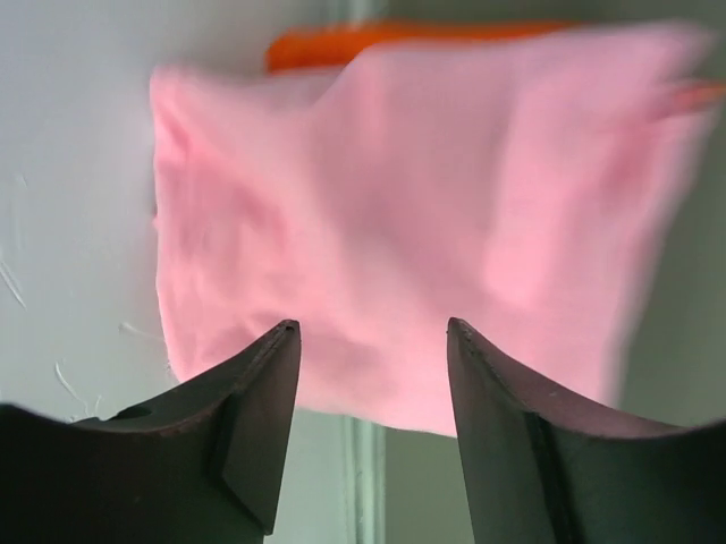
Say the depth of the spot at pixel (x=356, y=476). Measure in m. Answer in JSON.
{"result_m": 0.391}
The spot at pixel (x=76, y=99) vs the spot at pixel (x=167, y=274): is the first one farther from the camera? Answer in JSON.
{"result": false}
Tell me the distance between the camera and the orange t-shirt at (x=342, y=47). Measure in m. Answer in JSON.
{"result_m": 0.228}
